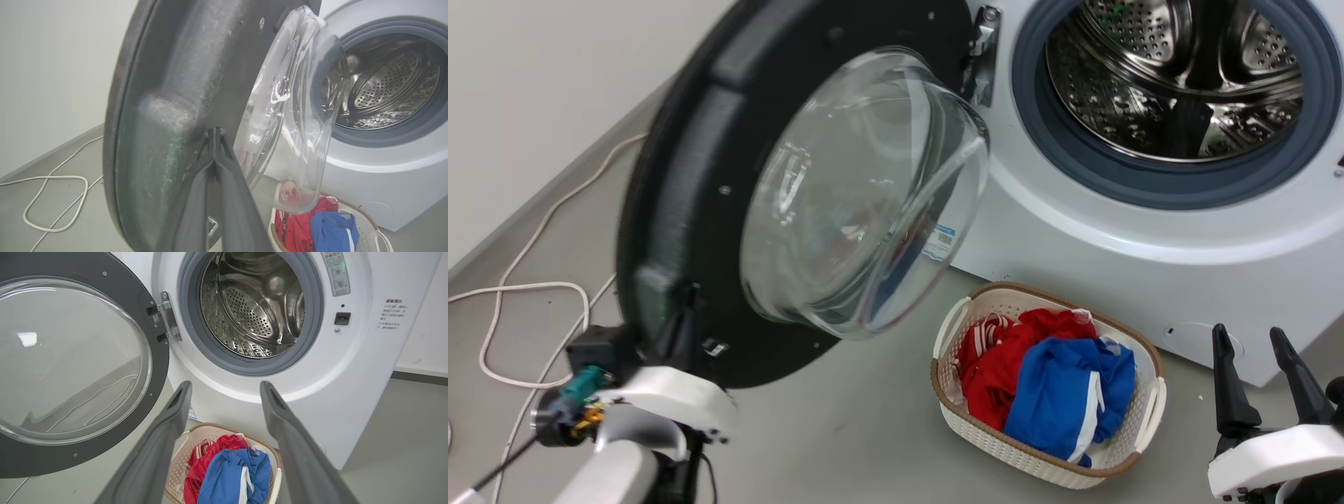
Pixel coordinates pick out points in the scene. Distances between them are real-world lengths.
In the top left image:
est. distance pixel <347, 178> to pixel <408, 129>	224 millimetres
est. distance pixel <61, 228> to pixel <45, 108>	428 millimetres
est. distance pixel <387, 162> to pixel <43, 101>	1170 millimetres
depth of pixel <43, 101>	597 millimetres
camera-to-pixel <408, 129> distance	446 millimetres
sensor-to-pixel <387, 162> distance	495 millimetres
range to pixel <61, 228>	538 millimetres
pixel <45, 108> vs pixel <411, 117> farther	pixel <45, 108>
